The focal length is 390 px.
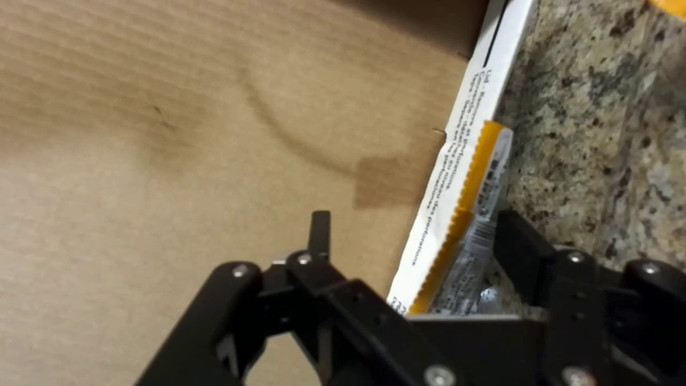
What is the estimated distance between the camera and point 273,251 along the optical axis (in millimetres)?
218

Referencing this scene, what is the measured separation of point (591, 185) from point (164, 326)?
22.4 cm

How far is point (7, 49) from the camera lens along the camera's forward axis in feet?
0.602

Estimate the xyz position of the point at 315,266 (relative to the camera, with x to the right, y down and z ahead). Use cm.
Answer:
(-0.9, 2.1, 11.7)

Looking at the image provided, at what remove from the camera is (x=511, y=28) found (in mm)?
194

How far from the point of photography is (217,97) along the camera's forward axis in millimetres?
203

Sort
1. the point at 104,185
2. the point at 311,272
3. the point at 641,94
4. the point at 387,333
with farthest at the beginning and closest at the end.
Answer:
the point at 104,185 → the point at 641,94 → the point at 311,272 → the point at 387,333

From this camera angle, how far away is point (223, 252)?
8.41 inches

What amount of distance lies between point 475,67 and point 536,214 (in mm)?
86

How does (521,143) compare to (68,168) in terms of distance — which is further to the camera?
(521,143)

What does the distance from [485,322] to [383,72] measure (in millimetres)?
157

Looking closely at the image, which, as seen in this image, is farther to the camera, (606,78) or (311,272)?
(606,78)

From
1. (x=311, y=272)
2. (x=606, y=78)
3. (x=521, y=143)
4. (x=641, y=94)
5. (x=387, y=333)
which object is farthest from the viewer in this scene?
(x=521, y=143)

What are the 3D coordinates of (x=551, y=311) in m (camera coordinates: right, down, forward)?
(0.047, 0.027, 0.090)

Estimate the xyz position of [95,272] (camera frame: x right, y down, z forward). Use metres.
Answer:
(-0.129, 0.040, 0.203)

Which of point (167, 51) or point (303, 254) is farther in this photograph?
point (167, 51)

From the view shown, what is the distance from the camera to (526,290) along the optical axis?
13.9 cm

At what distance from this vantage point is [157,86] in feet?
0.647

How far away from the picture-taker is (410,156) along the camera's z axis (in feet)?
0.741

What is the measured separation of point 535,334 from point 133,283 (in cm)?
19.5

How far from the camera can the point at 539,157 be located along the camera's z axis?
211 millimetres

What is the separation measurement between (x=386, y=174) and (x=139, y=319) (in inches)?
6.14

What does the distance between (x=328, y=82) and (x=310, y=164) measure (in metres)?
0.045
